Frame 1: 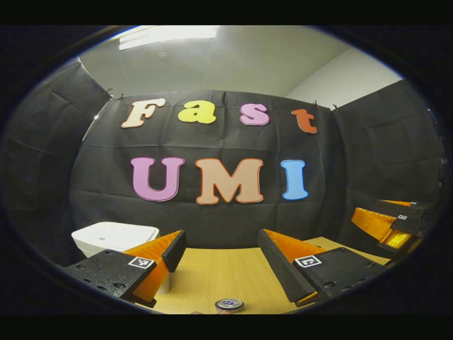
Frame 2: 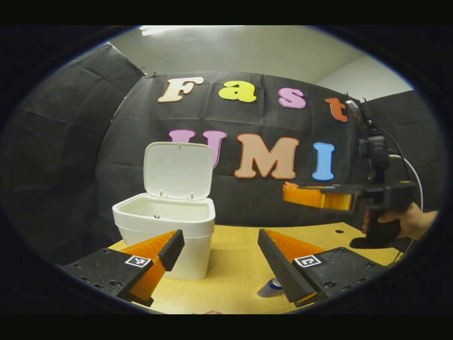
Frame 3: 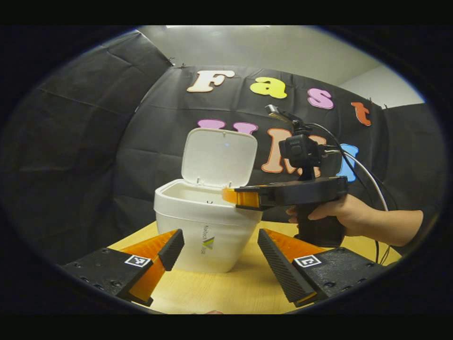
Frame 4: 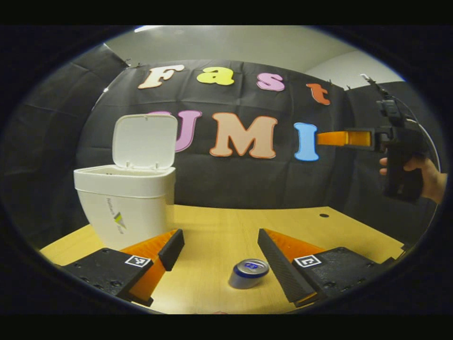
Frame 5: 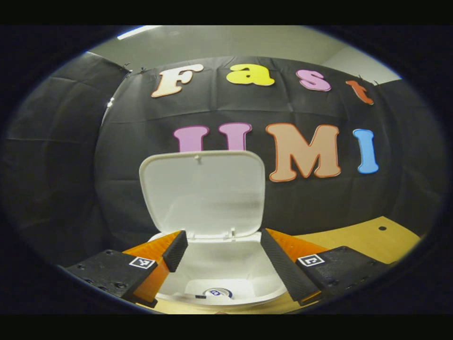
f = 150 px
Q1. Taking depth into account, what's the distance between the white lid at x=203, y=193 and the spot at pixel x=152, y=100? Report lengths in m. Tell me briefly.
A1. The distance is about 0.677 m.

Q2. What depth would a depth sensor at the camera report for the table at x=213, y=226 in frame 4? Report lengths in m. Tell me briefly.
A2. The depth is 0.555 m.

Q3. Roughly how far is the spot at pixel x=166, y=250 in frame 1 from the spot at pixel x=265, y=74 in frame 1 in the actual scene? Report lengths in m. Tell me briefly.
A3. I'd say 2.296 m.

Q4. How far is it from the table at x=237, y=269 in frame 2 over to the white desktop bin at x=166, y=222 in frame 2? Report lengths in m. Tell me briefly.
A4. roughly 0.348 m

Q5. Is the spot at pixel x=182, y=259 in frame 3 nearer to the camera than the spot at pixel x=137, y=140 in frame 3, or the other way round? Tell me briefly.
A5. I'd say the spot at pixel x=182, y=259 in frame 3.

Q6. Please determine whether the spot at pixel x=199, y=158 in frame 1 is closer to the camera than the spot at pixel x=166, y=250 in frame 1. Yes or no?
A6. no

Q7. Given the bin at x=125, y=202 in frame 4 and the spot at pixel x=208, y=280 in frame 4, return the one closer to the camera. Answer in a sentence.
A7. The bin at x=125, y=202 in frame 4 is closer to the camera.

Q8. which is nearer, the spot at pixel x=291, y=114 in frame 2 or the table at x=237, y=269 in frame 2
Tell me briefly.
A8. Looks like the table at x=237, y=269 in frame 2.

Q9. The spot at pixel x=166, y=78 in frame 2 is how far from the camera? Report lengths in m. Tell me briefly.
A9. 0.797 m, roughly.

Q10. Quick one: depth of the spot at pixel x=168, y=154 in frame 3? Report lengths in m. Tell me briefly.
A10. 0.824 m.

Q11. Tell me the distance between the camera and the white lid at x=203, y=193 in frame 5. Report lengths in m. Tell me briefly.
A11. About 0.231 m.

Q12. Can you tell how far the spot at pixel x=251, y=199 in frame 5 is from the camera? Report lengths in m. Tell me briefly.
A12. Maybe 0.235 m.

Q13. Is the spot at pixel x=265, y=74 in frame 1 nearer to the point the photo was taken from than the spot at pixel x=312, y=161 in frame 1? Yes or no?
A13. no

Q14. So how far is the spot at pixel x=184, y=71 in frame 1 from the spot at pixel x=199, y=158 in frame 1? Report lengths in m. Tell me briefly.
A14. Best guess: 1.837 m.

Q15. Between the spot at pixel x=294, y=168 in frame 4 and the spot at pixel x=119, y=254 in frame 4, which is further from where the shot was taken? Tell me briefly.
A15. It's the spot at pixel x=294, y=168 in frame 4.

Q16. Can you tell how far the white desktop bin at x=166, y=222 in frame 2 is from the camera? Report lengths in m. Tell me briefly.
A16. Its depth is about 0.228 m.

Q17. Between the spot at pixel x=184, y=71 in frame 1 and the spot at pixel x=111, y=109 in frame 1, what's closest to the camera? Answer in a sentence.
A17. The spot at pixel x=111, y=109 in frame 1 is nearer the lens.

